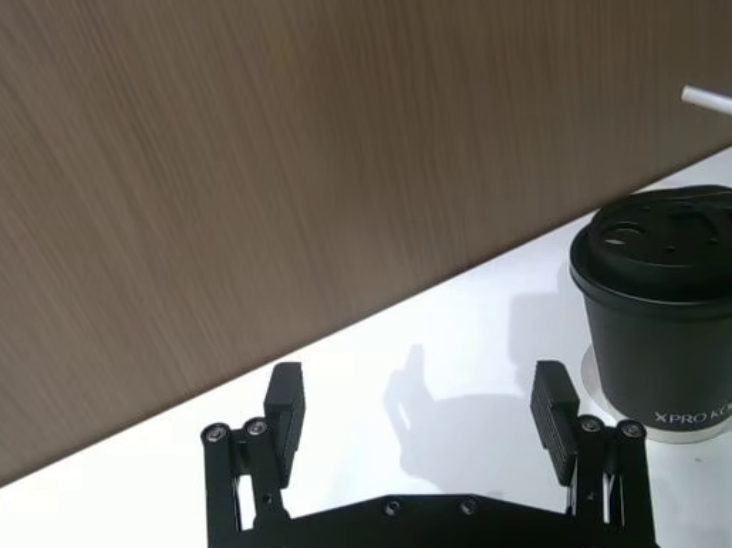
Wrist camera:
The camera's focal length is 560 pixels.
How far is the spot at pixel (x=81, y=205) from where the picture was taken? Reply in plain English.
The spot at pixel (x=81, y=205) lies at roughly 12.4 inches from the camera.
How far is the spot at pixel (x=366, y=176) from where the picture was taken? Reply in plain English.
The spot at pixel (x=366, y=176) lies at roughly 14.9 inches from the camera.
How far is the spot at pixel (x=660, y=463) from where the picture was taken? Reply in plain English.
The spot at pixel (x=660, y=463) lies at roughly 9.7 inches from the camera.
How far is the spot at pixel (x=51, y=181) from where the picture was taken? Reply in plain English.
The spot at pixel (x=51, y=181) lies at roughly 12.0 inches from the camera.
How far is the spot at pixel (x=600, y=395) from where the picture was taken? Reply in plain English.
The spot at pixel (x=600, y=395) lies at roughly 11.6 inches from the camera.
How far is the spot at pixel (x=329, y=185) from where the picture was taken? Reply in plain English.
The spot at pixel (x=329, y=185) lies at roughly 14.5 inches from the camera.
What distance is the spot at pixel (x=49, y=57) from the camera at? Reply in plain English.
The spot at pixel (x=49, y=57) has a depth from the camera of 11.1 inches.
